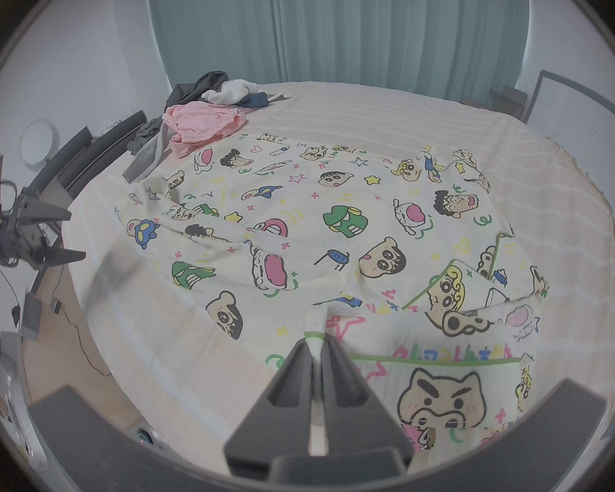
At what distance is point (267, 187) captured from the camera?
9.50 inches

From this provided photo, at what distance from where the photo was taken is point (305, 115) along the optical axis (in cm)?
44.2

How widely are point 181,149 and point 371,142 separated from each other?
443 mm

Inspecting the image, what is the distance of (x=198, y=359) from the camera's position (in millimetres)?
127

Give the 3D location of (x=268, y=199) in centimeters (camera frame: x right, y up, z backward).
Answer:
(-4.9, 5.8, -22.0)

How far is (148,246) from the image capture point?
0.179m

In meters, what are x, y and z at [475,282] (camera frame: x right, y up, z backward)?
(0.148, -0.033, -0.120)

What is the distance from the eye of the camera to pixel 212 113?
15.30 inches

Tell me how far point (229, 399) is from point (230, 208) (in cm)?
21.0

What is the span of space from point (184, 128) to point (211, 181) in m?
0.288

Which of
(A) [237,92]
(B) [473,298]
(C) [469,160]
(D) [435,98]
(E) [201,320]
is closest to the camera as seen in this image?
(B) [473,298]

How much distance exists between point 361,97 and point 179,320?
86.3cm

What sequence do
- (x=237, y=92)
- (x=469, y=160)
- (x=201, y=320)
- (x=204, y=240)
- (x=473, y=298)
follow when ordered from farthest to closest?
(x=237, y=92) → (x=469, y=160) → (x=204, y=240) → (x=201, y=320) → (x=473, y=298)

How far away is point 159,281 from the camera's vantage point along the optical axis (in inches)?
6.85

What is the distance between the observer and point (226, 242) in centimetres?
16.9

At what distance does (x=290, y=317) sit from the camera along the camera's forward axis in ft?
0.425

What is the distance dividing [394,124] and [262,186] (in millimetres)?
394

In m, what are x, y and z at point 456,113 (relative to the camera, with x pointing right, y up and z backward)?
(0.588, 0.525, -0.471)

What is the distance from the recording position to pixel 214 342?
0.136m

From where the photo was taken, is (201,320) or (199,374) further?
(201,320)

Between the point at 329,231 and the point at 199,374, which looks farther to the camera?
the point at 329,231

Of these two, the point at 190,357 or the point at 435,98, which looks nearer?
the point at 190,357

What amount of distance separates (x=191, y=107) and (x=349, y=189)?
512 millimetres
